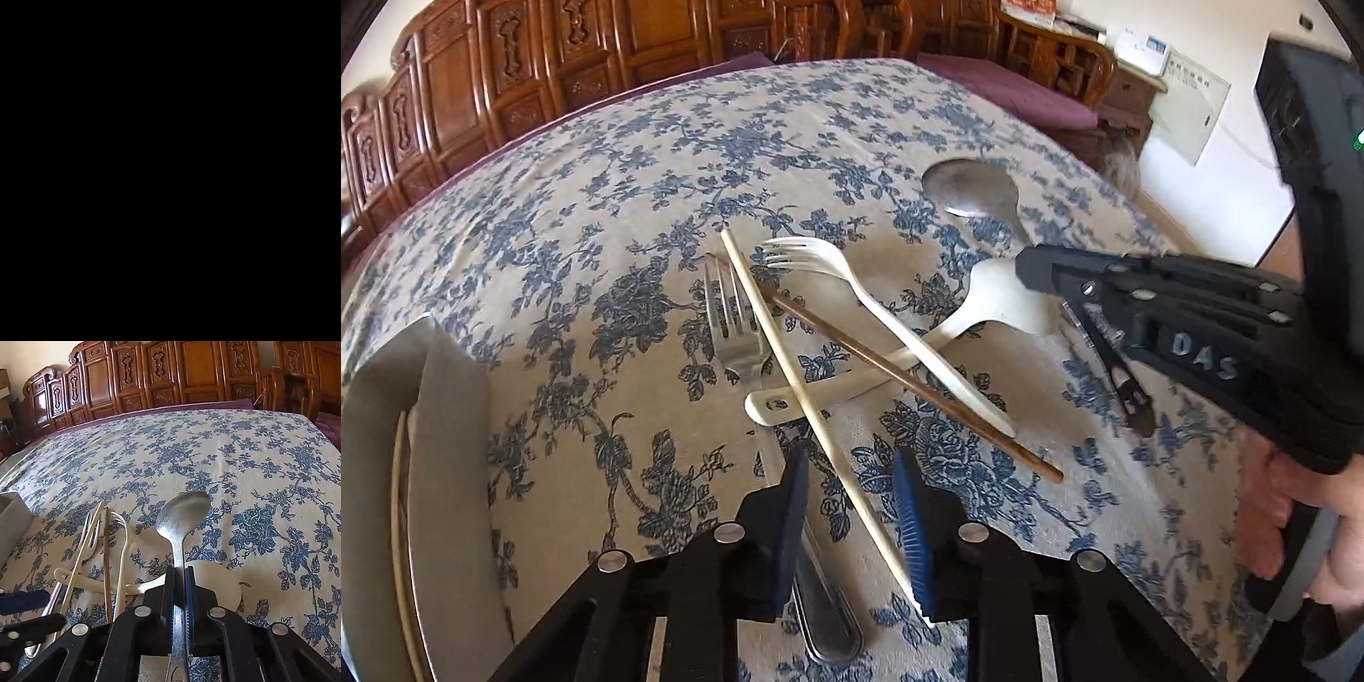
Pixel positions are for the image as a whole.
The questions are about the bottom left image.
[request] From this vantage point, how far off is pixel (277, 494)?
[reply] ~219 mm
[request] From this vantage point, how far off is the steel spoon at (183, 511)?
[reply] ~147 mm
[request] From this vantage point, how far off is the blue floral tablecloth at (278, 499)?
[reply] ~213 mm
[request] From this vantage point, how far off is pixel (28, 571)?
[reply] ~200 mm
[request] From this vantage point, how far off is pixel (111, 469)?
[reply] ~334 mm
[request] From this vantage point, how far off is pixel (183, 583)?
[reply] ~110 mm
